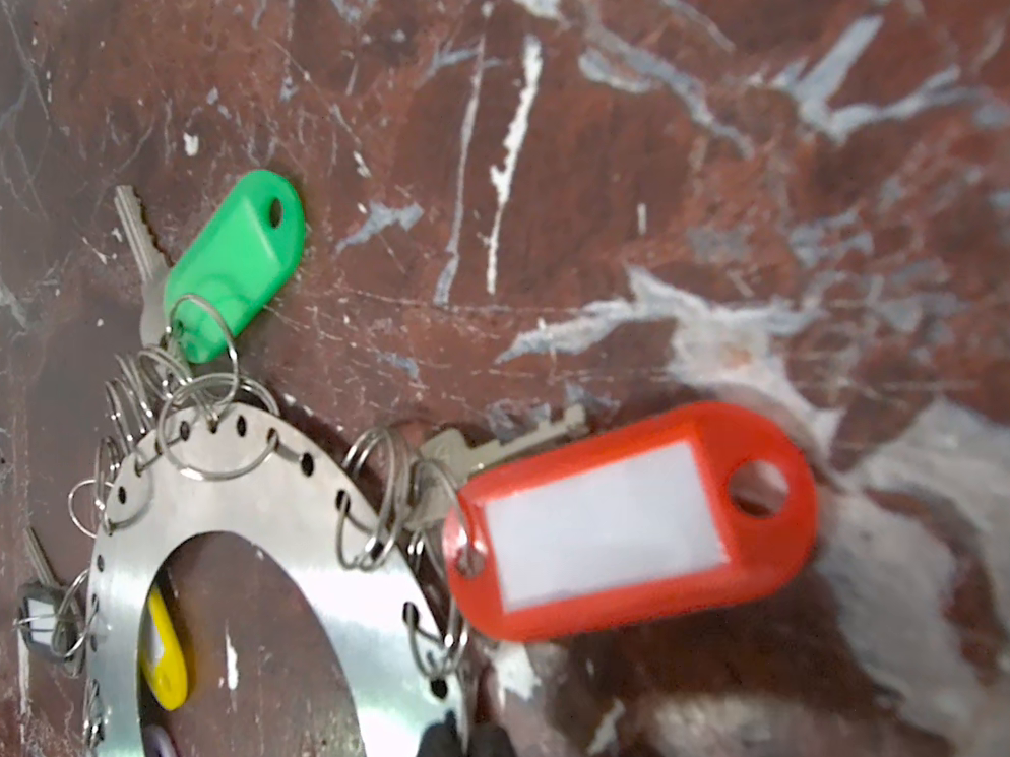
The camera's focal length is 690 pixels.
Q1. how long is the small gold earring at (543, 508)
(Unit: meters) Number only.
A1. no small gold earring in view

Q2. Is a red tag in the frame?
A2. yes

